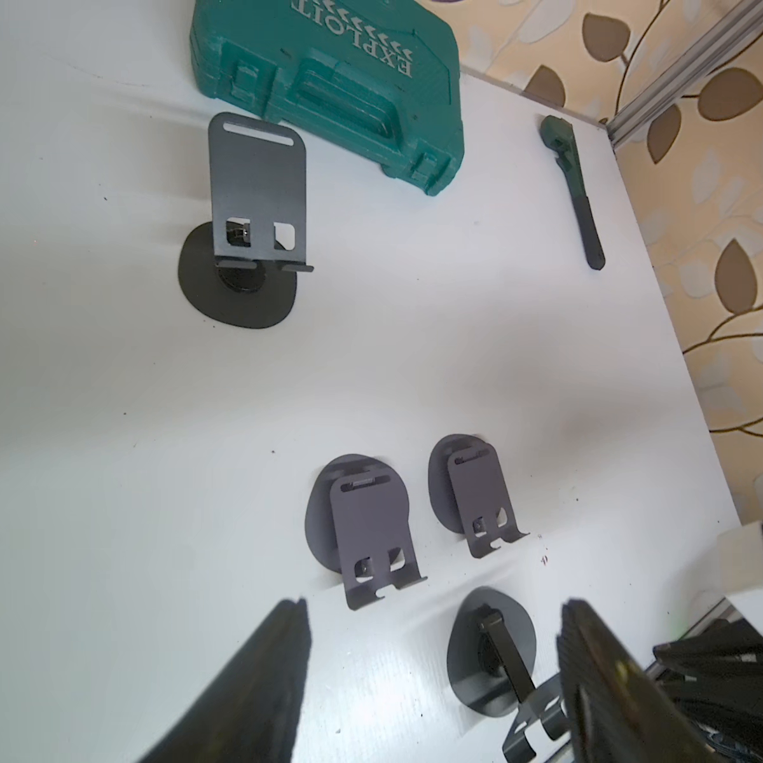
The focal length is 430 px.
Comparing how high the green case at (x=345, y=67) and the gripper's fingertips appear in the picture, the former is higher.
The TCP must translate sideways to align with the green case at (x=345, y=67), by 8.0 cm left.
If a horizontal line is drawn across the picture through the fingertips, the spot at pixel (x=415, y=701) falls below it.
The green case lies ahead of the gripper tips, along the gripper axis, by 39.2 cm.
